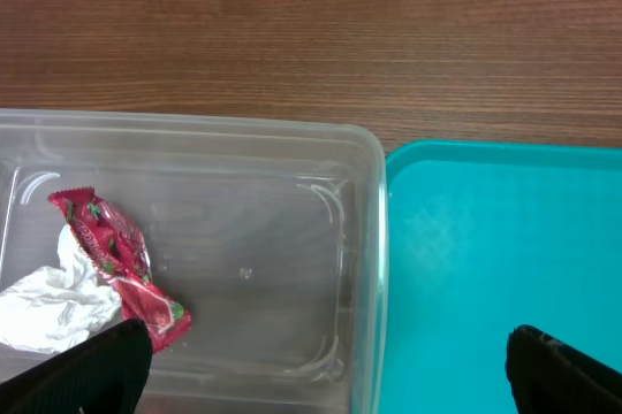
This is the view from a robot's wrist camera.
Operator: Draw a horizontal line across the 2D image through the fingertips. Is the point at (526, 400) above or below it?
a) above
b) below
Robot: b
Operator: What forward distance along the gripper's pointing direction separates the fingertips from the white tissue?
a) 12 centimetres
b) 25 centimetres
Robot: a
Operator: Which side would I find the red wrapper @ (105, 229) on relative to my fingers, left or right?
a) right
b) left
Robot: b
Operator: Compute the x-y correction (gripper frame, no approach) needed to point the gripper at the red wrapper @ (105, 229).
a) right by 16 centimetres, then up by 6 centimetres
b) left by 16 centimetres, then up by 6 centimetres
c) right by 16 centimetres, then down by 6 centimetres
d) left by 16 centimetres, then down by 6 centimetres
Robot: d
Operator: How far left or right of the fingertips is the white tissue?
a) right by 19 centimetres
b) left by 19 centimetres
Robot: b
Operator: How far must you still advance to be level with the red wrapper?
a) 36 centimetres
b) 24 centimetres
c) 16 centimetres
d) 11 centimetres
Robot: c
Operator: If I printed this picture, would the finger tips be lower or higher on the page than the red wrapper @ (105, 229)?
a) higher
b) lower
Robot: b
